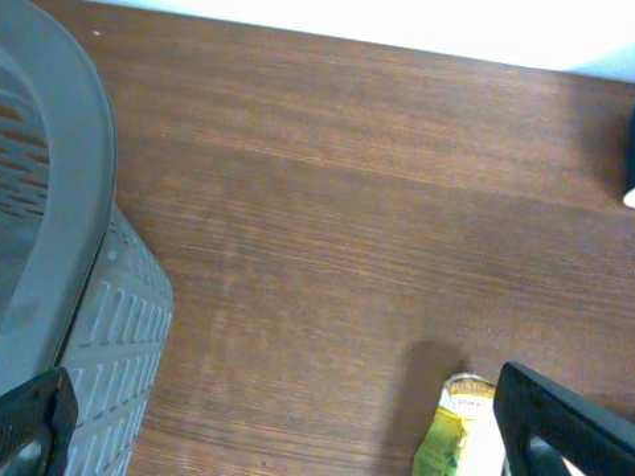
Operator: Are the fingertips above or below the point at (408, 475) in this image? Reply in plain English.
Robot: The fingertips appear above the point at (408, 475) in the image.
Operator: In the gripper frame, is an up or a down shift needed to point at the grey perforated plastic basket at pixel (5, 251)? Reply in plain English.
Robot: You'd move down.
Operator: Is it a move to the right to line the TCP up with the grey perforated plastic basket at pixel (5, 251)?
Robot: No.
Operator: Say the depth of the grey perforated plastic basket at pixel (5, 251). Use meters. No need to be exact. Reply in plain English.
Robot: About 0.38 meters.
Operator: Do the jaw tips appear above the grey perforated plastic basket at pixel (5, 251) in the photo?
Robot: No.
